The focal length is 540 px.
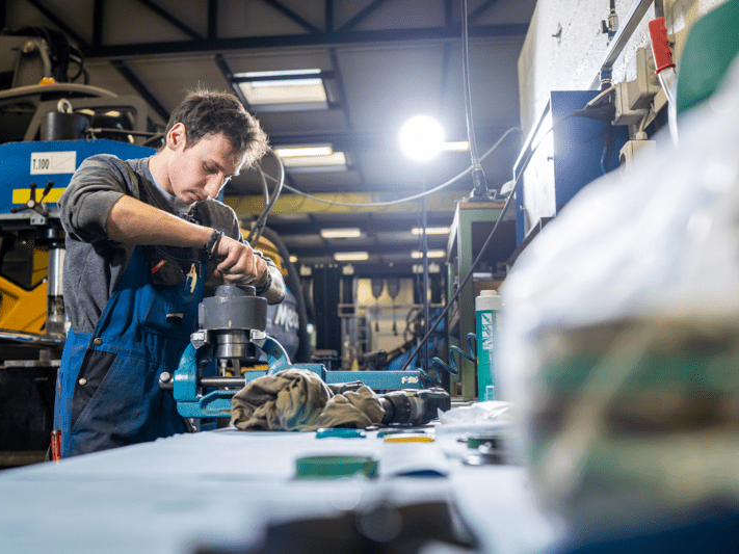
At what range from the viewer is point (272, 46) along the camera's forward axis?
448 centimetres

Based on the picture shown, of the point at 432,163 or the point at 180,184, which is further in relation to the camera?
the point at 432,163

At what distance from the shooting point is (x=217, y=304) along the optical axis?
3.81 ft

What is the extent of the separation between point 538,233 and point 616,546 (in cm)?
146

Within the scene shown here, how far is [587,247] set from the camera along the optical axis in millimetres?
258

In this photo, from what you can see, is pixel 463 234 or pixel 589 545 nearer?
pixel 589 545

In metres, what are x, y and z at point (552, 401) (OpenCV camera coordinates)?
(0.08, 0.06, 0.24)

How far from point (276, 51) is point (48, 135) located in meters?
2.63

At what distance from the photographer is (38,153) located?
2.24m

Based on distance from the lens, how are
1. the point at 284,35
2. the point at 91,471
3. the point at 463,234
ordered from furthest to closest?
the point at 284,35, the point at 463,234, the point at 91,471

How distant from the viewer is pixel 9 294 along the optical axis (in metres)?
2.92

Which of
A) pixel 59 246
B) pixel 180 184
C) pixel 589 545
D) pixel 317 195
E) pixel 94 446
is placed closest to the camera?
pixel 589 545

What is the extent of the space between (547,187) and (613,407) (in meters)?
1.41

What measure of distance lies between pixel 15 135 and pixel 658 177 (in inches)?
282

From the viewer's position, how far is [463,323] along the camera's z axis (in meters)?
2.70

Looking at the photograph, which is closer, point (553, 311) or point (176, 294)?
point (553, 311)

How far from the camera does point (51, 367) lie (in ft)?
6.41

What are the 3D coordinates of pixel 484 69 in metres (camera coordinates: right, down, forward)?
(1.11, -1.99, 5.14)

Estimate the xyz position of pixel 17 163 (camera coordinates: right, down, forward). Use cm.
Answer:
(-146, -47, 224)

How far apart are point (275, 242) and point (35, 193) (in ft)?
6.75

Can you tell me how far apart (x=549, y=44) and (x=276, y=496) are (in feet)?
8.64

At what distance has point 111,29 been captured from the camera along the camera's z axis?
468 cm

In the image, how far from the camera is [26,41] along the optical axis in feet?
10.7
